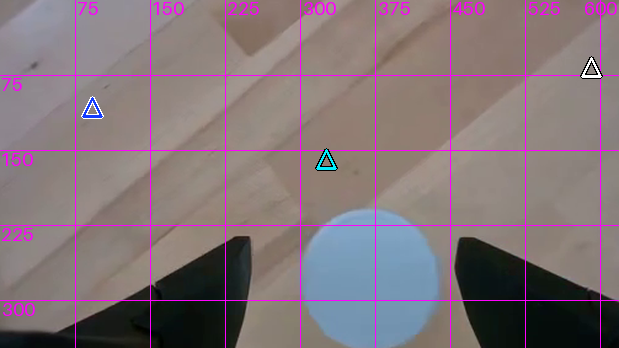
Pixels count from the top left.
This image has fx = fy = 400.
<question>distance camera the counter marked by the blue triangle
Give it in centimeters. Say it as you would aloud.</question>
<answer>twenty centimetres</answer>
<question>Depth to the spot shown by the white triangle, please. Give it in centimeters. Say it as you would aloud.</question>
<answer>eighteen centimetres</answer>
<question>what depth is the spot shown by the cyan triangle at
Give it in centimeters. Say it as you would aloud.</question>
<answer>eighteen centimetres</answer>
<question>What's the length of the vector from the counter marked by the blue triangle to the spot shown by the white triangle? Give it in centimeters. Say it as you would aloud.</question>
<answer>twenty-four centimetres</answer>
